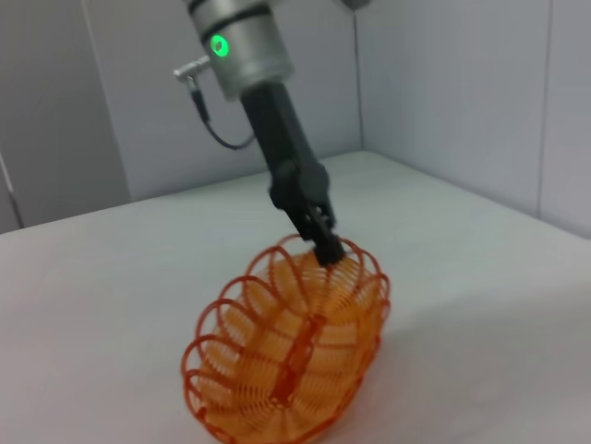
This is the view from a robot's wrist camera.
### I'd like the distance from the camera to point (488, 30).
approximately 24.6 inches

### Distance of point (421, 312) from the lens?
approximately 18.7 inches

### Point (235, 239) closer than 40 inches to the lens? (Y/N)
Y

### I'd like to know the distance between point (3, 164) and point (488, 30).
approximately 34.9 inches

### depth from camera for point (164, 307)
approximately 21.0 inches

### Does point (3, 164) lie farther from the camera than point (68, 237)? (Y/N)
Y

